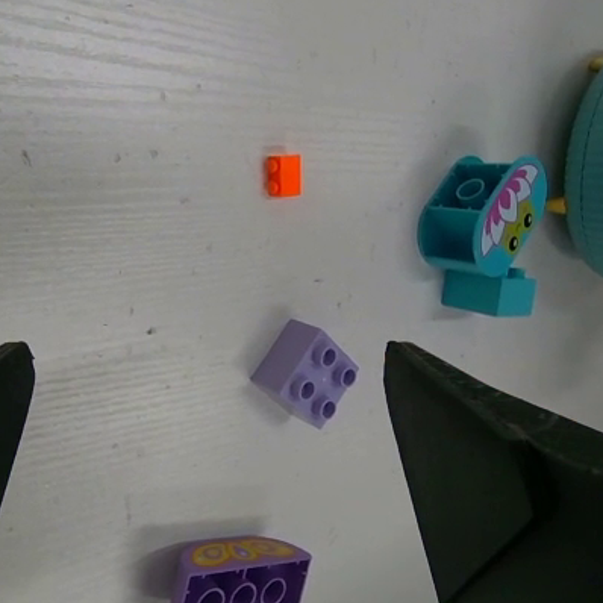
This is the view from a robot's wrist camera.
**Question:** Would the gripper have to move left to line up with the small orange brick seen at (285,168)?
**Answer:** No.

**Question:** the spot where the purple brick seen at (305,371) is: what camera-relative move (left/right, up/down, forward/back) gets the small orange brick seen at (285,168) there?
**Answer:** 0.009 m right / 0.079 m down / 0.008 m forward.

